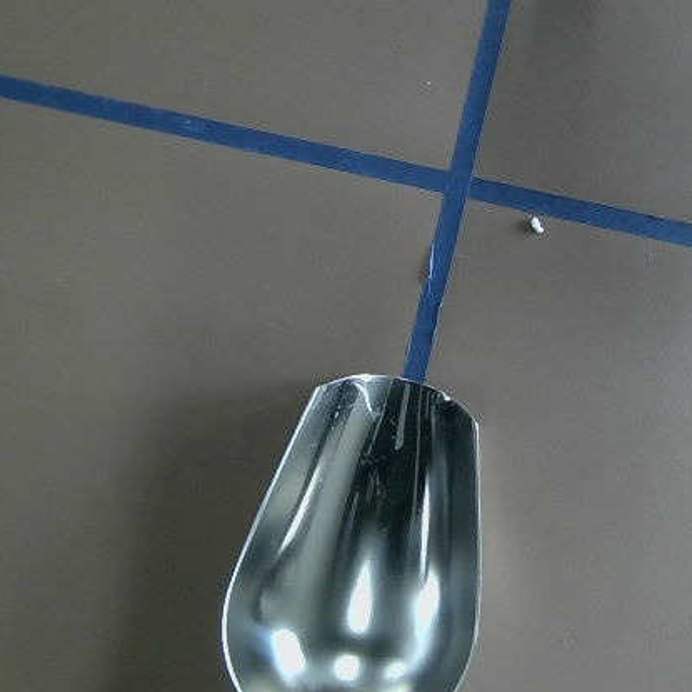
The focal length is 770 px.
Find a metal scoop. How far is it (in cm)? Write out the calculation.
Position in the image: (352, 601)
Endpoints: (229, 587), (479, 587)
Size in the image = 479 - 229 = 250 px
Physical size ≈ 9.9 cm
Distance from the camera = focal length × physical size / size in the image = 770 × 9.9 / 250 = 30.5 cm
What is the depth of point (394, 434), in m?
0.327
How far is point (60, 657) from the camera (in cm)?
33.8
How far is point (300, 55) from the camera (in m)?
0.346
